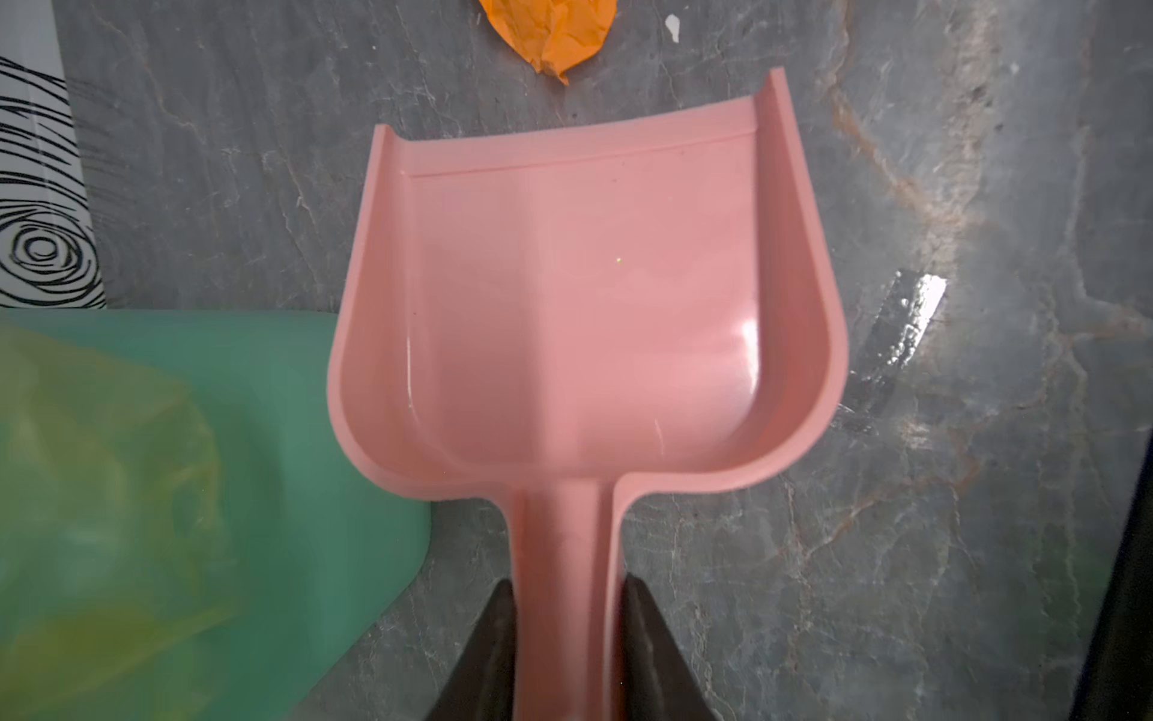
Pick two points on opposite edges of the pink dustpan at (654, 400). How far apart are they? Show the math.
Real size ~ 12.1 cm
Endpoints: (341, 445), (847, 374)
Apparent size = sqrt((847 - 341)**2 + (445 - 374)**2) = 511 px
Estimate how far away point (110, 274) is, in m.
0.371
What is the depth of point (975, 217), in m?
0.161
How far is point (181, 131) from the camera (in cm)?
30.7
